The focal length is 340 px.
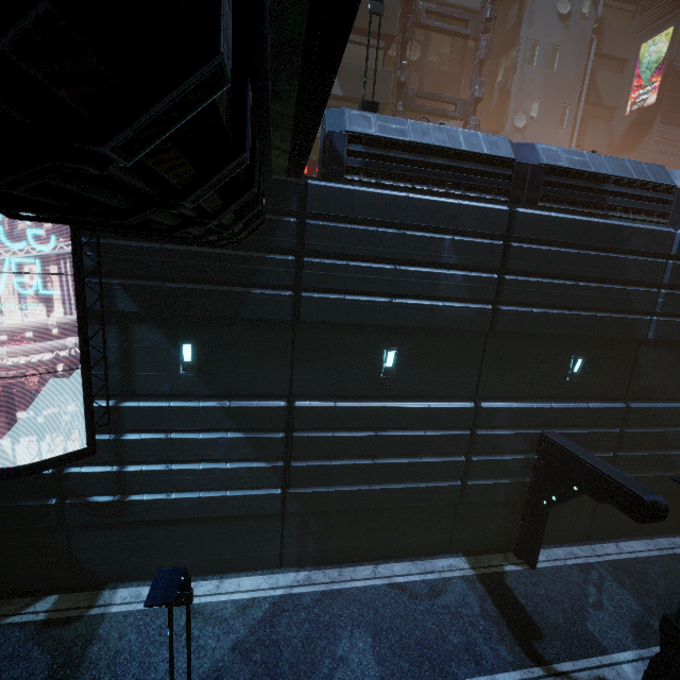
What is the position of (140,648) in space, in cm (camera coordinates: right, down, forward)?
(-505, 783, 862)

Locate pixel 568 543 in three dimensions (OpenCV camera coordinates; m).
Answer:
(9.02, 8.02, 13.40)

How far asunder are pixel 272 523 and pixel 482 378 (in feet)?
26.7

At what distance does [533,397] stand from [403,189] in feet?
27.2

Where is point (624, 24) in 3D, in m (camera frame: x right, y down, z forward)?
(19.36, -21.46, 23.16)

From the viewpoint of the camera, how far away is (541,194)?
10.4 m

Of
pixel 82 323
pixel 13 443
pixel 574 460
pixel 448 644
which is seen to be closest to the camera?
pixel 82 323

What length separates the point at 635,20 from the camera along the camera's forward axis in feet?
77.0

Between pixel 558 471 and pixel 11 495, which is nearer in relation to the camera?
pixel 11 495

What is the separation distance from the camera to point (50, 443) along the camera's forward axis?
882cm

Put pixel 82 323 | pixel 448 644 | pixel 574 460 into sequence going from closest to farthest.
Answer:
pixel 82 323 < pixel 448 644 < pixel 574 460

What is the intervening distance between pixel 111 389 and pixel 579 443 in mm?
15076

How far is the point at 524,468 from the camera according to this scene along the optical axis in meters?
11.9

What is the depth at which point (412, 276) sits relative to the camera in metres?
9.59

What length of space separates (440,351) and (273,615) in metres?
9.07

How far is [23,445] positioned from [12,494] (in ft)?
4.75

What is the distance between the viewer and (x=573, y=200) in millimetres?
10758

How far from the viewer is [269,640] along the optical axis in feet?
29.8

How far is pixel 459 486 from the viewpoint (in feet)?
37.8

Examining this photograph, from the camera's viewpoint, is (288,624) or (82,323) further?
(288,624)

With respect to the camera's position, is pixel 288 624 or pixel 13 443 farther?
pixel 288 624

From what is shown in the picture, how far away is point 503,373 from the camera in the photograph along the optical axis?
11.1 meters

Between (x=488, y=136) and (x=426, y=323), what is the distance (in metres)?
5.87
